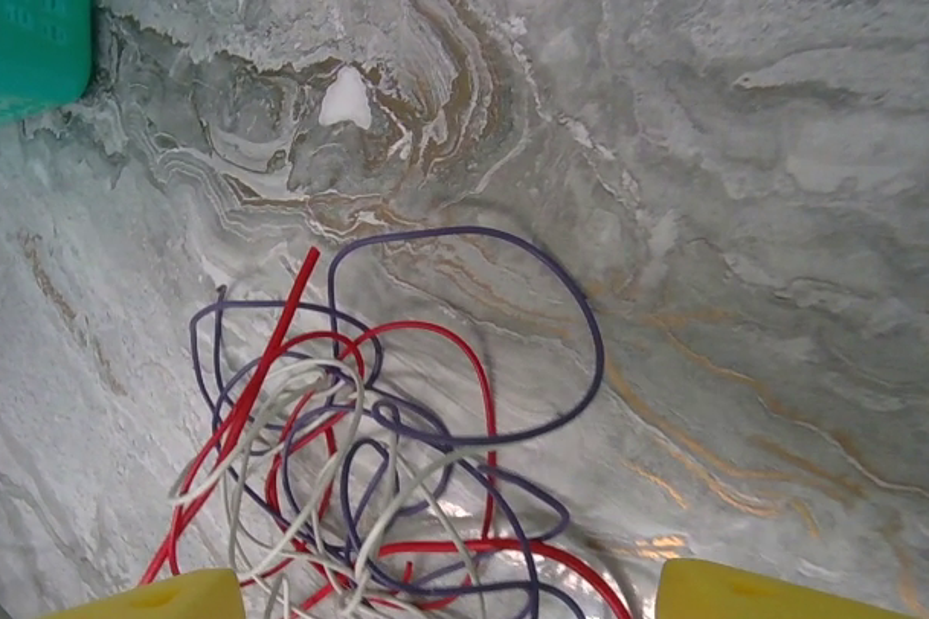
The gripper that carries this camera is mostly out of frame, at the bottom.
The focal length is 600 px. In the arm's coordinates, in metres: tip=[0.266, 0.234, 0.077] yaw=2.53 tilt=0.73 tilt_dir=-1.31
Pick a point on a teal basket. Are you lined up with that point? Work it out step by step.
Teal basket: pixel (22, 52)
Spot straight below the gripper: (590, 511)
Offset right in the picture: about -0.203 m
Offset up in the picture: about 0.157 m
Picture right, in the arm's axes = (cos(yaw), sin(yaw)) = (cos(2.53), sin(2.53)) = (-0.819, 0.574)
Picture up, in the arm's axes = (-sin(yaw), cos(yaw)) = (-0.574, -0.819)
Move = offset right * picture right + offset up * picture up = -0.203 * (-0.819, 0.574) + 0.157 * (-0.574, -0.819) = (0.076, -0.245) m
Target = tip + move = (0.266, 0.234) + (0.076, -0.245) = (0.342, -0.011) m
Length of the move = sqrt(0.076^2 + (-0.245)^2) = 0.257 m
Lined up (within 0.02 m)? 0.257 >= 0.02, so no
